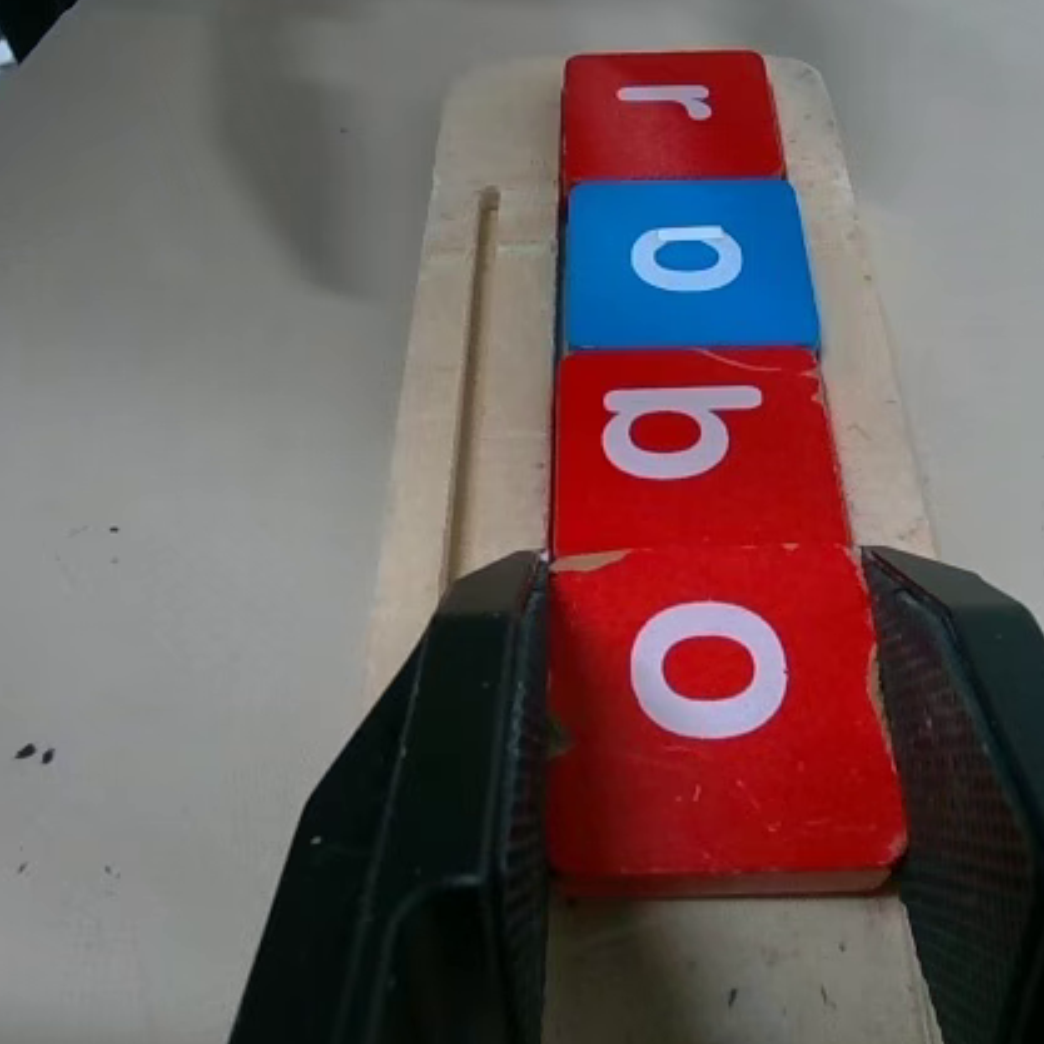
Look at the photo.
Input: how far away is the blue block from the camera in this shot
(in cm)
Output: about 12.3cm
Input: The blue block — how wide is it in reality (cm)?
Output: about 3.0cm
